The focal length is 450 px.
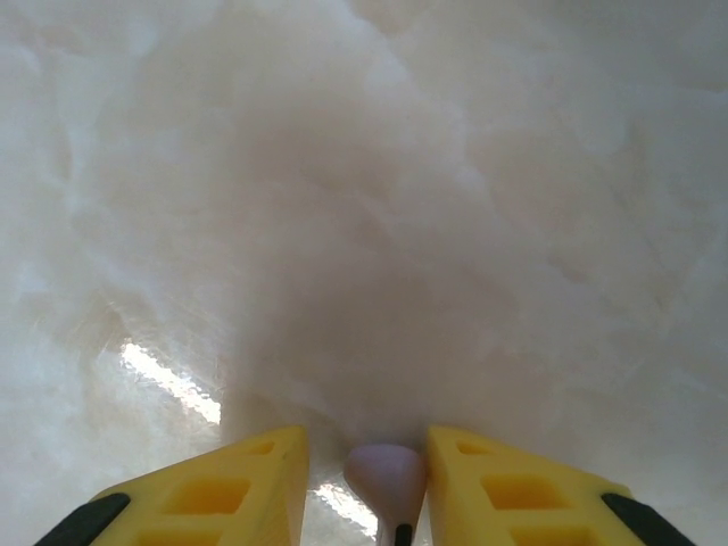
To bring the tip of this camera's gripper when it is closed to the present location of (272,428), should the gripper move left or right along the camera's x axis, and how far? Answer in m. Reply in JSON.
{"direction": "left", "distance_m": 0.020}

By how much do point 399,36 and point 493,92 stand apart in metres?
0.020

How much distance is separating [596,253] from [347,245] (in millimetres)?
49

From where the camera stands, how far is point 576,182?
0.085 metres

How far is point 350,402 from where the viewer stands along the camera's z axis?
9.2 cm

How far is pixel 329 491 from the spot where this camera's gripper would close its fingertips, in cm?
1.3

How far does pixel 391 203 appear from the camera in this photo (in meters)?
0.085

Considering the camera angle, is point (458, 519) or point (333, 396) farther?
point (333, 396)

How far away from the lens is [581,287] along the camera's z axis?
3.46 inches

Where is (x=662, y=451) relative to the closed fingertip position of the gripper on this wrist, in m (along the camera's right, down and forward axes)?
(0.063, 0.001, 0.001)

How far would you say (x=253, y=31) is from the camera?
8.0 centimetres

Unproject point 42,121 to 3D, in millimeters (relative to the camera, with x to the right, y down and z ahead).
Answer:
(-60, -29, 82)

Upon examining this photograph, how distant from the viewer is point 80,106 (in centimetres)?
8.2

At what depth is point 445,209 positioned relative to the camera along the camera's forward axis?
0.085 m

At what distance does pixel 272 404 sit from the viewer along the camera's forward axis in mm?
92

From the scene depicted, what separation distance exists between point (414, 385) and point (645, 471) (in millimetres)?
54

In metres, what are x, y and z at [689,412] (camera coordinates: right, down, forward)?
(0.068, 0.028, 0.093)

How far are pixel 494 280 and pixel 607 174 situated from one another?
0.096 feet

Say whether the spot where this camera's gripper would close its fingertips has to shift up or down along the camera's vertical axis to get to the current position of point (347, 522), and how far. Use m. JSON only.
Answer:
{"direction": "down", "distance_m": 0.018}

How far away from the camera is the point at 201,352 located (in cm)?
9.0

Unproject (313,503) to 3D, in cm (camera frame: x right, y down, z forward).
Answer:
(-1.1, 4.8, 9.6)

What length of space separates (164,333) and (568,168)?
85mm

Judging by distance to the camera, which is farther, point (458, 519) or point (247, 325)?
point (247, 325)

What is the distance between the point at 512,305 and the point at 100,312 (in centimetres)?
8.2
